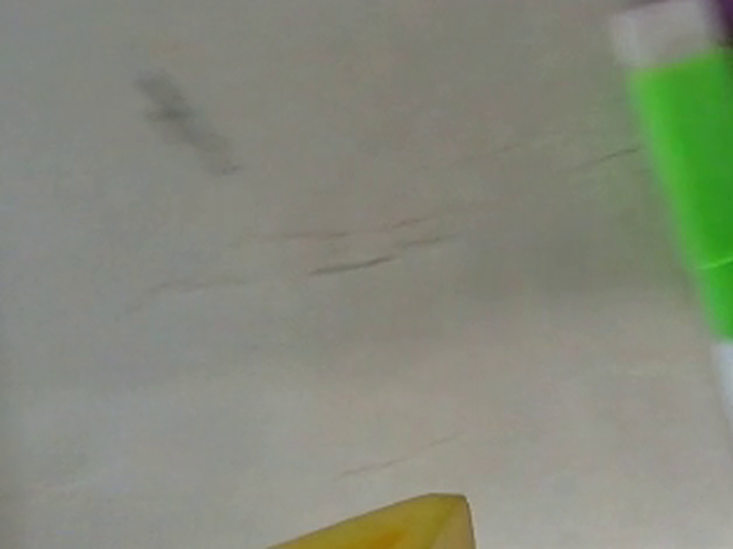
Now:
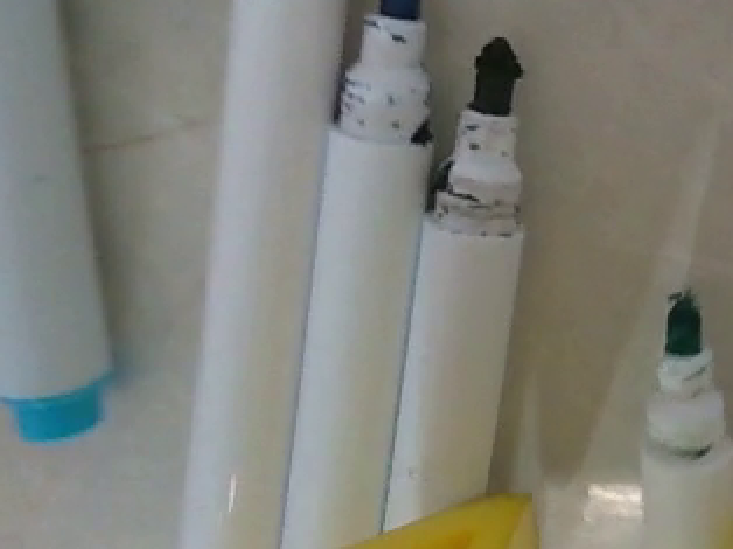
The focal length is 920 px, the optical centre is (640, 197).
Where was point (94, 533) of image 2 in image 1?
out of view
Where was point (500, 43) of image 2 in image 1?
out of view
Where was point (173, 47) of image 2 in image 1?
out of view
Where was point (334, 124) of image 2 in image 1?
out of view
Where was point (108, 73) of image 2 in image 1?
out of view
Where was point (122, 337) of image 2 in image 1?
out of view
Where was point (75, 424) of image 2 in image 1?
out of view
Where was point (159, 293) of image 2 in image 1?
out of view
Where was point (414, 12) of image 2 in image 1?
out of view
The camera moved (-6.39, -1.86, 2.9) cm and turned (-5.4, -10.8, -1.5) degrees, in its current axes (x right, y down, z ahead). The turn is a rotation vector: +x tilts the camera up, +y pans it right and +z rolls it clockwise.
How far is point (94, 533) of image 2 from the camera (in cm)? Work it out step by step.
Same point in image 1: out of view, so can't triangulate
Estimated depth ≈ 9.8 cm
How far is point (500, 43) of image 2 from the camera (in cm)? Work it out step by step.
Same point in image 1: out of view, so can't triangulate
Estimated depth ≈ 8.2 cm
